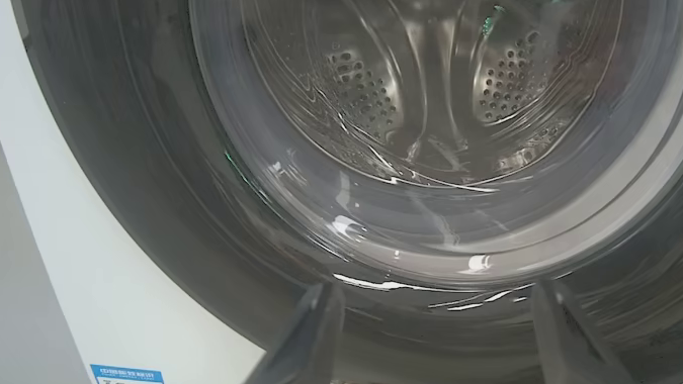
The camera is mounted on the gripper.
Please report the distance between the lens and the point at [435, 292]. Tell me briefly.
From the viewpoint of this photo, the point at [435, 292] is 374 mm away.
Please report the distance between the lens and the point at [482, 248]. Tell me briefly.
From the viewpoint of this photo, the point at [482, 248] is 374 mm away.
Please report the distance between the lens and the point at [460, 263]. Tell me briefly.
From the viewpoint of this photo, the point at [460, 263] is 371 mm away.
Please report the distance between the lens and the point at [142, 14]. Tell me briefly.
From the viewpoint of this photo, the point at [142, 14] is 324 mm away.
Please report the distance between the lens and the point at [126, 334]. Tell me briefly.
From the viewpoint of this photo, the point at [126, 334] is 492 mm away.
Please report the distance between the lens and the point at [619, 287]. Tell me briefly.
From the viewpoint of this photo, the point at [619, 287] is 303 mm away.
